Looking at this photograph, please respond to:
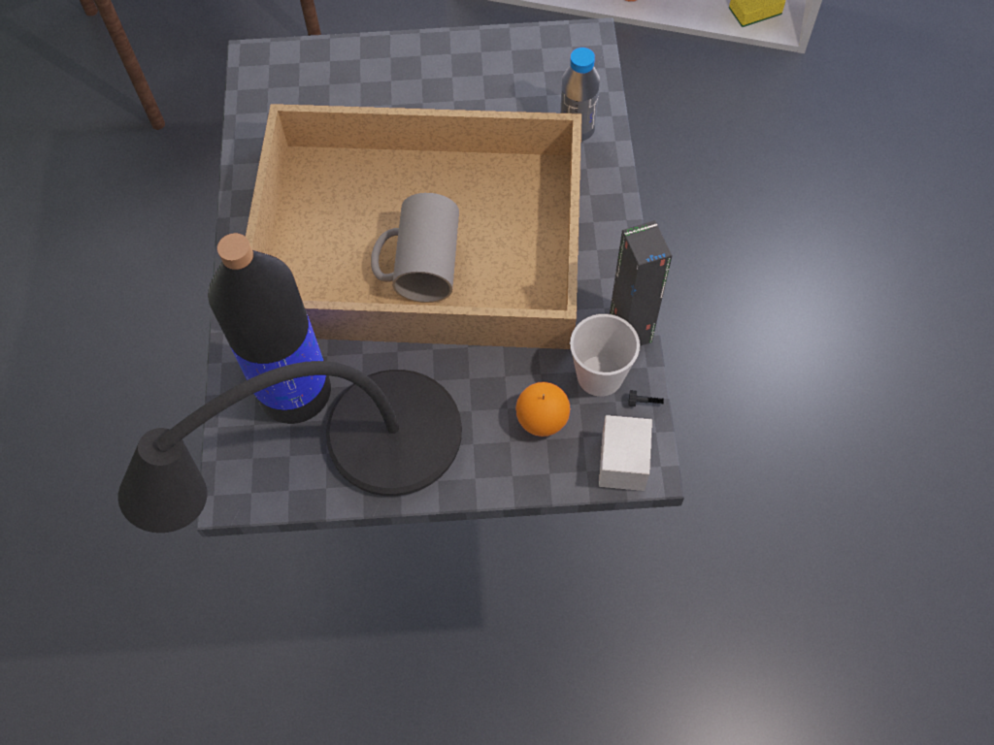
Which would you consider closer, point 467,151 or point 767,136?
point 467,151

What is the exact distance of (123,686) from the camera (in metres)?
1.774

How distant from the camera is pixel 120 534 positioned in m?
1.891

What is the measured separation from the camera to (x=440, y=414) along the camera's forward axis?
126.1 cm

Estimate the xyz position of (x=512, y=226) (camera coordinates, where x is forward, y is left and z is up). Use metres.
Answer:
(1.395, -0.019, 0.188)

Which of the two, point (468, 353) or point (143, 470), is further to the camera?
point (468, 353)

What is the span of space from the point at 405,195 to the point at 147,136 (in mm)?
1094

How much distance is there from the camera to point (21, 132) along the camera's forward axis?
2.294m

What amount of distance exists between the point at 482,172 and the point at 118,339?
0.965m

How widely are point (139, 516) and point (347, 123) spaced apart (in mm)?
618

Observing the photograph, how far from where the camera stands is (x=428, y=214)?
4.320 feet

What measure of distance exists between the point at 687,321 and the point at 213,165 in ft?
3.356

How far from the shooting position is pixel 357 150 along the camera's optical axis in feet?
4.768

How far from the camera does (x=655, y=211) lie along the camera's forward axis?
2.175 meters

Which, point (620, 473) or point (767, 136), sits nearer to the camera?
point (620, 473)

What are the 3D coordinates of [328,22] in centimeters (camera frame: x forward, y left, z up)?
(241.8, 37.5, 77.9)

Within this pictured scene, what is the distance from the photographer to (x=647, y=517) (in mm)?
1888

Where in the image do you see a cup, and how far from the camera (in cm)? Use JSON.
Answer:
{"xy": [603, 352], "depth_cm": 130.0}
